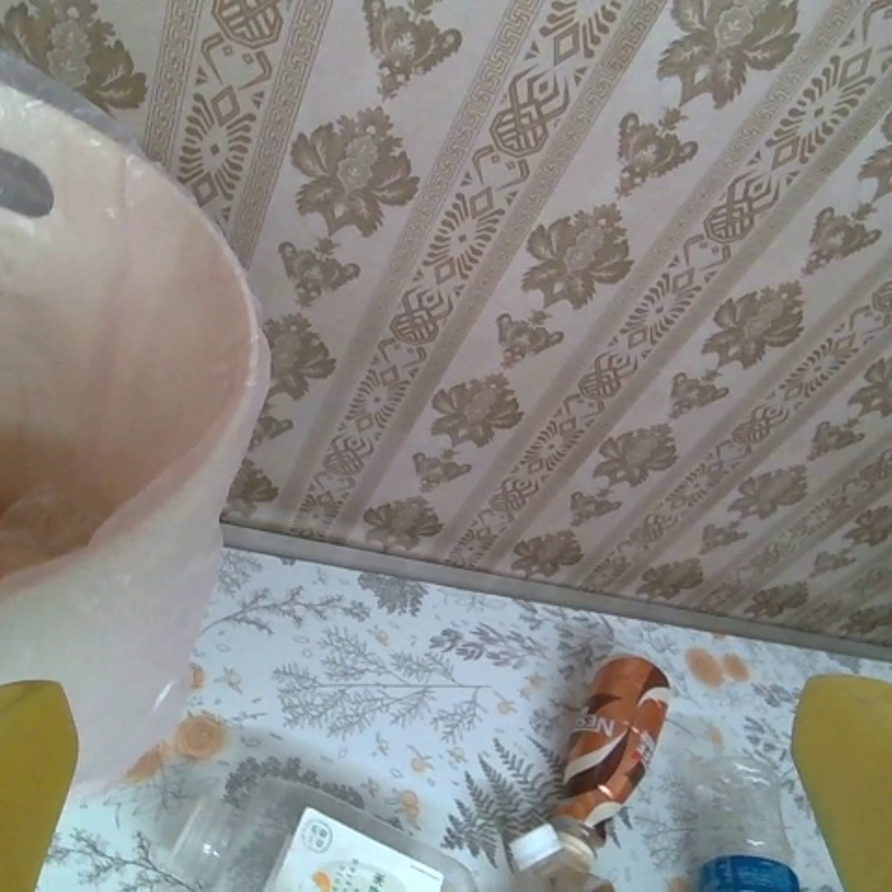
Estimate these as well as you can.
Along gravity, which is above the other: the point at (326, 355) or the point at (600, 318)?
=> the point at (600, 318)
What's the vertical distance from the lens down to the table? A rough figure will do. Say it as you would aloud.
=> forty-six centimetres
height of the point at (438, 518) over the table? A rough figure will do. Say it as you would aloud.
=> four centimetres
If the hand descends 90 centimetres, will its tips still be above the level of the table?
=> no
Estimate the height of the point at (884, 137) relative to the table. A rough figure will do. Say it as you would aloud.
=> forty-two centimetres
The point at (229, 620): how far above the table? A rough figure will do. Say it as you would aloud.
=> zero centimetres
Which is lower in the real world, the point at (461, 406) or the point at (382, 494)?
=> the point at (382, 494)
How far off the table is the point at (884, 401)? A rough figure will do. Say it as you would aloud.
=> twenty-eight centimetres
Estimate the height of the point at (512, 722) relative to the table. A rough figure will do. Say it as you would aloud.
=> zero centimetres
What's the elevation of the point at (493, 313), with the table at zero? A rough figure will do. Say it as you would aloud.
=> twenty-four centimetres
